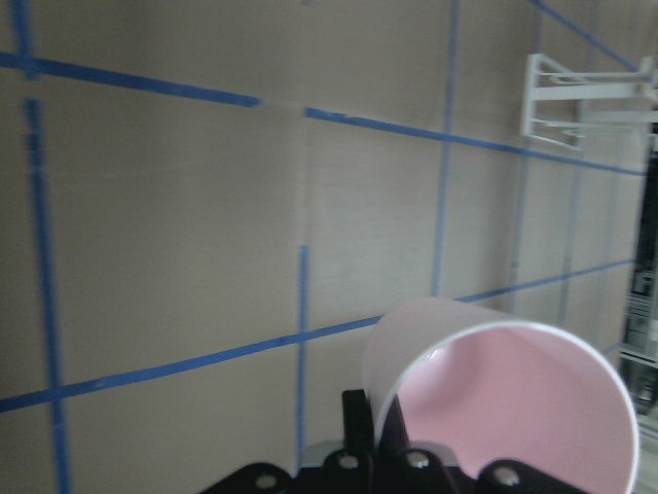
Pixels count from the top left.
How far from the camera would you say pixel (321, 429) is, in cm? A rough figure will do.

Roughly 60 cm.

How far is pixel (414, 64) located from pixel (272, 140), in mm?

Roughly 246 mm.

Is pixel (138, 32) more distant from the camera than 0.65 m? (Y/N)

N.

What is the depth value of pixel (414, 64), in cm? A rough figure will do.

Roughly 62 cm.

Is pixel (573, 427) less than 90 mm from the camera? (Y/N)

N.

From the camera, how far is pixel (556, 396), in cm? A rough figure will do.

Roughly 18 cm.

